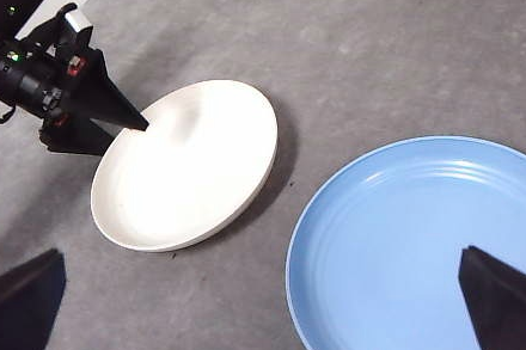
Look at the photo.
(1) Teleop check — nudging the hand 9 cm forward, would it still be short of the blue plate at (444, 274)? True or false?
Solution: True.
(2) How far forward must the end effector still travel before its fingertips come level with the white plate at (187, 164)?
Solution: About 38.8 cm, forward only.
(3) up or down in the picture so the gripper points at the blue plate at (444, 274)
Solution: Down, in the image.
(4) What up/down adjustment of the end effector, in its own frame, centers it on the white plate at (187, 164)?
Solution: It's 14.9 cm down in the gripper's frame.
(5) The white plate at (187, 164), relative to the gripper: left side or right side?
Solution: I'm going with left.
